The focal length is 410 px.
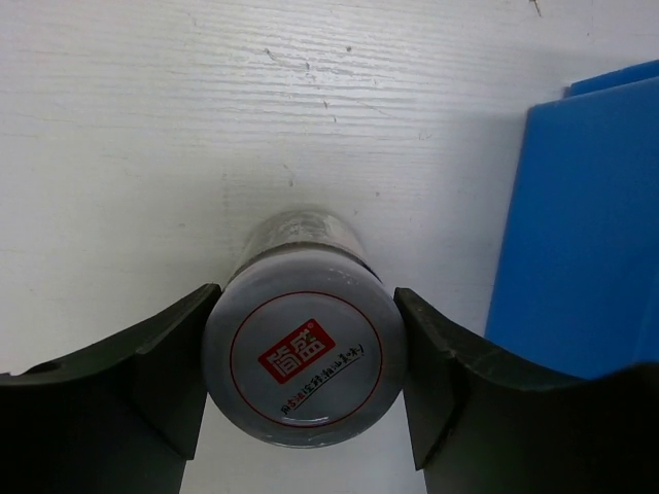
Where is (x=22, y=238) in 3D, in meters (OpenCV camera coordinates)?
(-0.147, -0.006, 0.196)

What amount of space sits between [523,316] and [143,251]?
18.5 centimetres

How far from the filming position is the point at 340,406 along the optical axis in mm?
117

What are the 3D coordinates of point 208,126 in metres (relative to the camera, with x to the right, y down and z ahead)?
(-0.053, -0.059, 0.189)

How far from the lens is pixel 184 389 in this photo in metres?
0.108

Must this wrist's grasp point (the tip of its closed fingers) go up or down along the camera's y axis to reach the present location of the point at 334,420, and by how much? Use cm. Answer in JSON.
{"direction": "down", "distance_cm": 3.3}

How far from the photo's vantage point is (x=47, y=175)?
0.190 metres

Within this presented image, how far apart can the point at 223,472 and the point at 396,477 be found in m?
0.104

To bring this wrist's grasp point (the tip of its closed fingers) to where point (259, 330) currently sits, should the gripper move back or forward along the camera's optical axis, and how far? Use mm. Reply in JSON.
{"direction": "back", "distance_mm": 38}

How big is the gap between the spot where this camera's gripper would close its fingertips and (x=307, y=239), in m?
0.027

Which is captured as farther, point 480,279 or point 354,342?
point 480,279

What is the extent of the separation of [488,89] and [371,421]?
16.2 centimetres

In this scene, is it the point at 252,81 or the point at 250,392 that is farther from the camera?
the point at 252,81

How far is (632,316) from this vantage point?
12.2cm

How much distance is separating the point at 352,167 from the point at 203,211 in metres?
0.076

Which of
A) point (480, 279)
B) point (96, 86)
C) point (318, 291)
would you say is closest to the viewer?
point (318, 291)

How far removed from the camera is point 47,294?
0.204 metres

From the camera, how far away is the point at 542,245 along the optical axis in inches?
6.90

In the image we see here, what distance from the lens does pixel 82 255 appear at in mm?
200

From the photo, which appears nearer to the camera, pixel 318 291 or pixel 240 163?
pixel 318 291

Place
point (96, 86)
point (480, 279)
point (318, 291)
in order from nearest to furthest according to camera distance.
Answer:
point (318, 291)
point (96, 86)
point (480, 279)

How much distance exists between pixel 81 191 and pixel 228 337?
5.16 inches

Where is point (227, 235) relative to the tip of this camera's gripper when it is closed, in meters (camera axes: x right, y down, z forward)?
(-0.042, -0.025, 0.053)

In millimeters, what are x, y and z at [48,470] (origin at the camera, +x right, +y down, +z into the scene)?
(-41, 33, 61)

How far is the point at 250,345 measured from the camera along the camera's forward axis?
0.112 meters

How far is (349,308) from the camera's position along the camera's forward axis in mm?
111

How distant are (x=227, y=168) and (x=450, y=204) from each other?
4.45 inches
